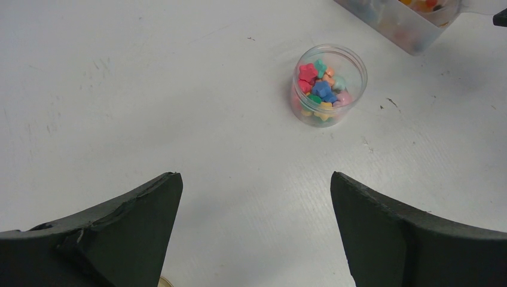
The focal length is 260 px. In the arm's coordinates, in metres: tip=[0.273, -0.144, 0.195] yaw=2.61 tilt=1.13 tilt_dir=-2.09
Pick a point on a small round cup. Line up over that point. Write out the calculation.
Small round cup: at (321, 116)
Spot straight below the gripper: (259, 196)
Error right in the picture: about 0.074 m
Error up in the picture: about 0.091 m
Picture right, in the arm's axes = (cos(yaw), sin(yaw)) = (cos(2.61), sin(2.61)) = (-0.862, 0.507)
Picture up, in the arm's axes = (-sin(yaw), cos(yaw)) = (-0.507, -0.862)
Move = error right * picture right + error up * picture up = 0.074 * (-0.862, 0.507) + 0.091 * (-0.507, -0.862) = (-0.110, -0.041) m
Goal = tip + move = (0.273, -0.144) + (-0.110, -0.041) = (0.163, -0.185) m
Length of the move = sqrt((-0.110)^2 + (-0.041)^2) = 0.117 m
Lined up to begin with (within 0.02 m)? 0.117 >= 0.02, so no
